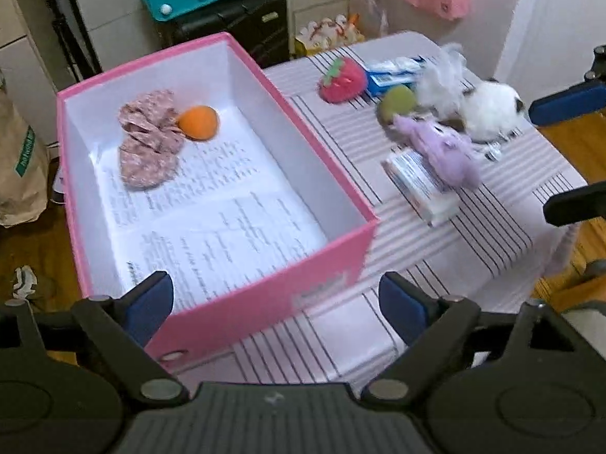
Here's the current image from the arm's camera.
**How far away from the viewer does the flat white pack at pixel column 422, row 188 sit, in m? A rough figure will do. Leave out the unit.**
0.38

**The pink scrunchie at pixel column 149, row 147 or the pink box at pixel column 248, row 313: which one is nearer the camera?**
pink box

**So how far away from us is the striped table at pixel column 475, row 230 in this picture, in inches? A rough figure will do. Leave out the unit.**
15

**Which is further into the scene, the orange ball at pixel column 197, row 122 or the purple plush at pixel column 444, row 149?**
orange ball

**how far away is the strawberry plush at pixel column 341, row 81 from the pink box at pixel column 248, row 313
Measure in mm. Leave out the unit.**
323

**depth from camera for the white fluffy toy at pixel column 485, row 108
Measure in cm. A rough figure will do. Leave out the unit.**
40

